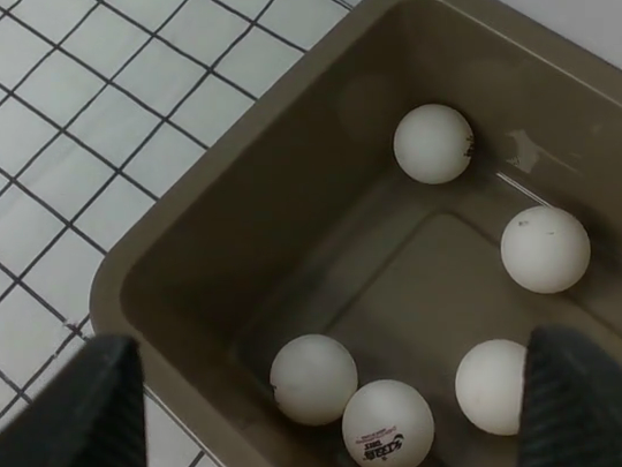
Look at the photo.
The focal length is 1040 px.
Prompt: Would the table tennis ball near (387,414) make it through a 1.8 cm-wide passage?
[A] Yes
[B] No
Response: [B] No

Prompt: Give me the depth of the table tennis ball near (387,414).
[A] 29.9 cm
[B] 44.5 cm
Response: [B] 44.5 cm

